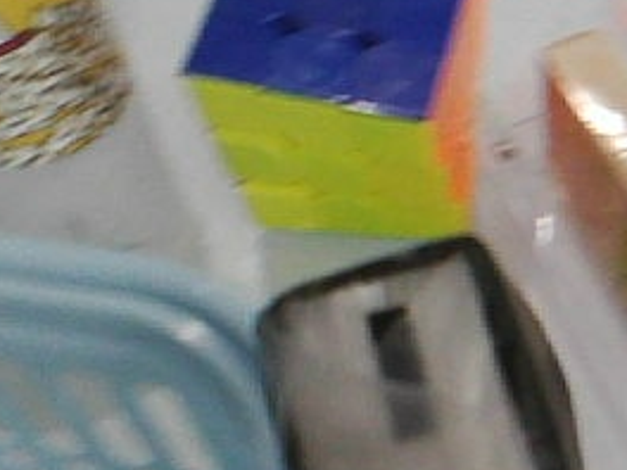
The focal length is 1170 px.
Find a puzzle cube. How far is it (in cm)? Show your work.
Position in the image: (338, 53)
Opposite edges: (191, 57), (475, 79)
Size in the image = √((475 − 191)² + (79 − 57)²) = 285 px
Real size ≈ 10.1 cm
Depth = focal length × real size / size in the image = 1170 × 10.1 / 285 = 41.5 cm
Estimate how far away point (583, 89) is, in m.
0.39
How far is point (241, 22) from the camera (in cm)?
40.7
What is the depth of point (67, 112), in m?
0.47
